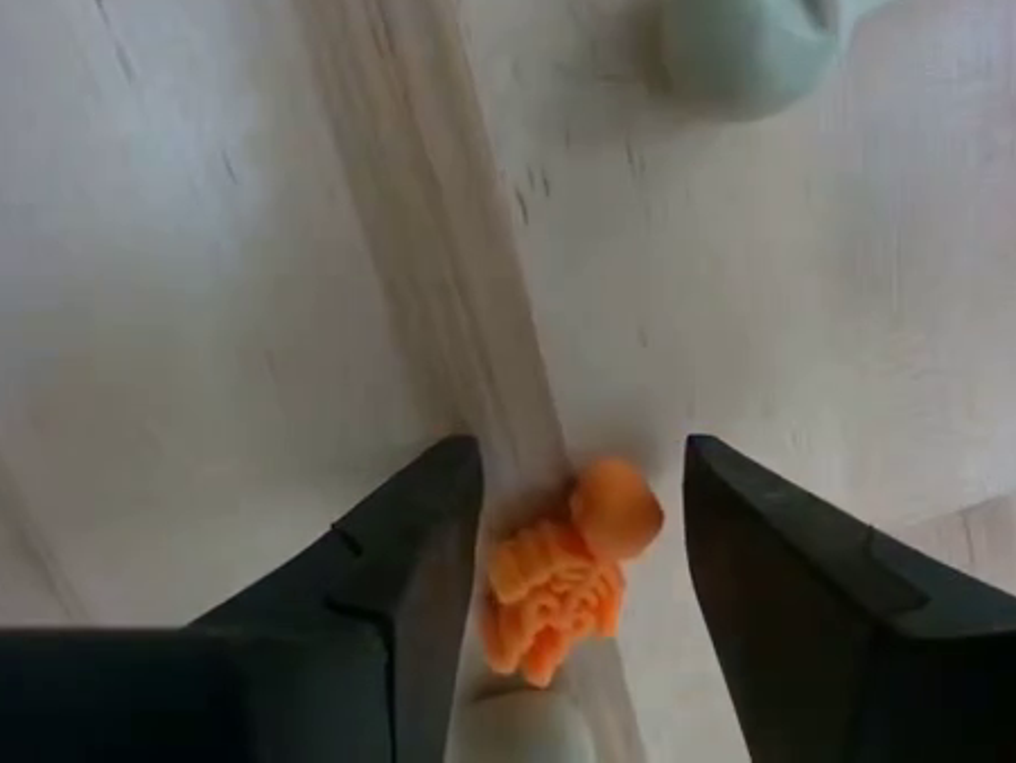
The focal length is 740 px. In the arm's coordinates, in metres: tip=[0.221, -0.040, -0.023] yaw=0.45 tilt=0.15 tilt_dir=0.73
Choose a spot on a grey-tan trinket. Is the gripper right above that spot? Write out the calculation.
Grey-tan trinket: at (777, 28)
Where the gripper would land: (595, 477)
Error right in the image: about 0.013 m
Error up in the image: about 0.059 m
Image right, in the arm's axes = (cos(yaw), sin(yaw)) = (cos(0.45), sin(0.45)) = (0.900, 0.435)
Image up, in the arm's axes = (-sin(yaw), cos(yaw)) = (-0.435, 0.900)
Move = error right * image right + error up * image up = 0.013 * (0.900, 0.435) + 0.059 * (-0.435, 0.900) = (-0.014, 0.059) m
New position = tip + move = (0.221, -0.040) + (-0.014, 0.059) = (0.207, 0.019) m
Length of the move = sqrt((-0.014)^2 + 0.059^2) = 0.061 m
Lined up (within 0.02 m)? 0.061 >= 0.02, so no
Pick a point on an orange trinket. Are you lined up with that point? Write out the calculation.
Orange trinket: at (574, 574)
Where the gripper would land: (595, 477)
Error right in the image: about -0.006 m
Error up in the image: about -0.007 m
Image right, in the arm's axes = (cos(yaw), sin(yaw)) = (cos(0.45), sin(0.45)) = (0.900, 0.435)
Image up, in the arm's axes = (-sin(yaw), cos(yaw)) = (-0.435, 0.900)
Move = error right * image right + error up * image up = -0.006 * (0.900, 0.435) + (-0.007) * (-0.435, 0.900) = (-0.002, -0.009) m
New position = tip + move = (0.221, -0.040) + (-0.002, -0.009) = (0.219, -0.049) m
Length of the move = sqrt((-0.002)^2 + (-0.009)^2) = 0.009 m
Lined up (within 0.02 m)? 0.009 < 0.02, so yes
